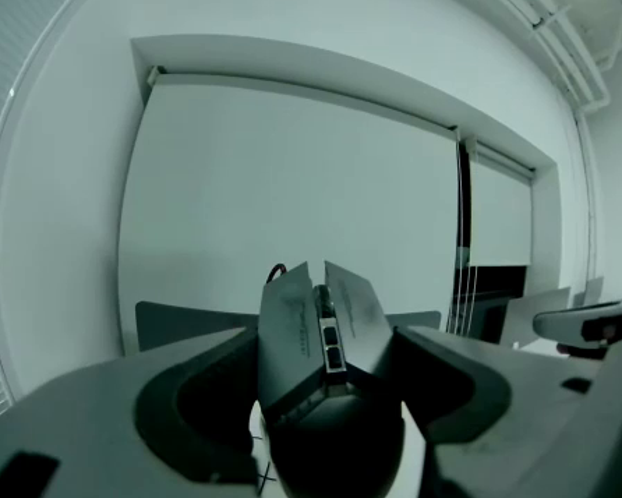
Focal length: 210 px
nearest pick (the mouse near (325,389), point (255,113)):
The mouse near (325,389)
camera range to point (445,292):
0.767 m
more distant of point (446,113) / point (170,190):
Point (446,113)
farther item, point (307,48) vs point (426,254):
Point (426,254)
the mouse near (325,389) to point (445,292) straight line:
0.880 m
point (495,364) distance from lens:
0.052 m
